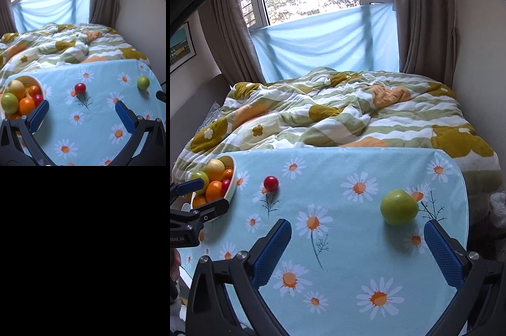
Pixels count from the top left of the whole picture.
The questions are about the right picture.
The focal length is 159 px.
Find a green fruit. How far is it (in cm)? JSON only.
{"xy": [398, 211], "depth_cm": 19.7}
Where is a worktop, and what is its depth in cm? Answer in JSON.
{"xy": [407, 258], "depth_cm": 19.6}
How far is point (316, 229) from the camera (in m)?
0.235
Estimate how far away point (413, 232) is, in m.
0.217
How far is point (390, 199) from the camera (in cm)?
20.6
